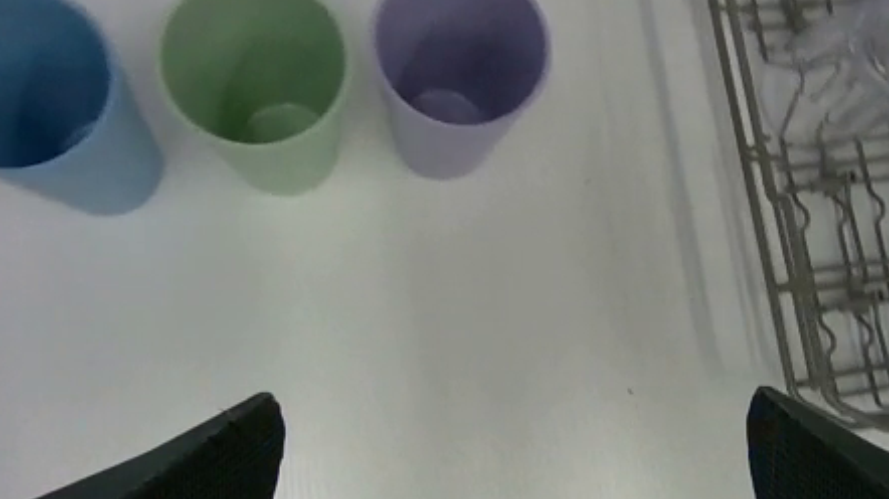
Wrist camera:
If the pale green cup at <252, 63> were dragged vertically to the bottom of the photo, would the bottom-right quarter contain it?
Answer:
No
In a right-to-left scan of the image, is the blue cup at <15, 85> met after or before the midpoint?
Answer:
After
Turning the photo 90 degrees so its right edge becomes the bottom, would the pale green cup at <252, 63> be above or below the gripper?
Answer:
Above
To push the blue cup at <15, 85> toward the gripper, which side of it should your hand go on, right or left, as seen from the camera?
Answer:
Left
